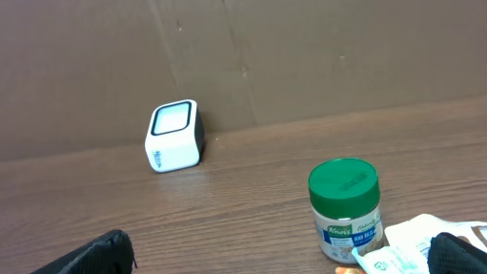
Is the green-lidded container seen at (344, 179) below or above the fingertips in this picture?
above
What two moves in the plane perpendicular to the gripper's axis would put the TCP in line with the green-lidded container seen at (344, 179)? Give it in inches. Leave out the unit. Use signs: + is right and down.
(2, 3)
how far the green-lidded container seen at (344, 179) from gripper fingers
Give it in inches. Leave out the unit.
8
